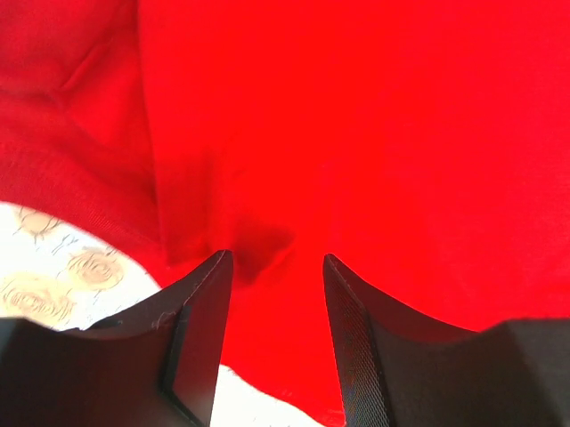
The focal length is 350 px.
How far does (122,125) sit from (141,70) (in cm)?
2.3

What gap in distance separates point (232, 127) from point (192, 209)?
0.143 feet

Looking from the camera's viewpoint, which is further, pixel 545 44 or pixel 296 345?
pixel 296 345

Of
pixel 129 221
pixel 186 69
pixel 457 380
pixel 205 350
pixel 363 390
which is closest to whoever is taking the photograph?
pixel 457 380

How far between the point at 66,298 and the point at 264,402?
0.159m

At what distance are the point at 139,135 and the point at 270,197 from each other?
65mm

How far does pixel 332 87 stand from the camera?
150 mm

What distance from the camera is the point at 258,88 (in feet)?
0.480

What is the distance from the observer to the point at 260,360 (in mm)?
214

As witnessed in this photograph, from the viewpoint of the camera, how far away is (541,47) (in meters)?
0.155

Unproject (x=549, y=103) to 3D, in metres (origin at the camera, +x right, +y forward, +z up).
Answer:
(0.134, 0.171, 0.056)

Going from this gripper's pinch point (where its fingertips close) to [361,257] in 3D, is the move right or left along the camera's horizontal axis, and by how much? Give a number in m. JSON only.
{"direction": "right", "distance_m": 0.050}

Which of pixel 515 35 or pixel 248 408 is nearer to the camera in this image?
pixel 515 35

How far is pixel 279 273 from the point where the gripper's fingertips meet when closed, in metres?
0.045

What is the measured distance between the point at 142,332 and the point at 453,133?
16.6cm

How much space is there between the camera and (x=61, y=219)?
6.36 inches

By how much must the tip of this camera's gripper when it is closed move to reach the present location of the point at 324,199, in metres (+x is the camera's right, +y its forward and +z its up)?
(0.025, 0.029, 0.027)

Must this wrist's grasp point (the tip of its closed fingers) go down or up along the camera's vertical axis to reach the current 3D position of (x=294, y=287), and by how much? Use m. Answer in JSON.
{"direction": "down", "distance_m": 0.022}

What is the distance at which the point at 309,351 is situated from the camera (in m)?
0.220

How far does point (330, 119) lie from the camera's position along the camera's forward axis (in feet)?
0.517

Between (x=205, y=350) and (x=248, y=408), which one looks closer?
(x=205, y=350)

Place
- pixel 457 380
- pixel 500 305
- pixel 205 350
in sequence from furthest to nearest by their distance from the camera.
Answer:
pixel 500 305
pixel 205 350
pixel 457 380

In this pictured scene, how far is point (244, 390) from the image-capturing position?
0.251 meters

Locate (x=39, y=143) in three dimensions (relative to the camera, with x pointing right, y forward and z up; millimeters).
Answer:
(-99, 143, 30)

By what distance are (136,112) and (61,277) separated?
0.333 ft

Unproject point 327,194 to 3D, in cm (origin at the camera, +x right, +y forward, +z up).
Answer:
(2.5, 17.8, 1.1)

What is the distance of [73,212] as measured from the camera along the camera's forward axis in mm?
159
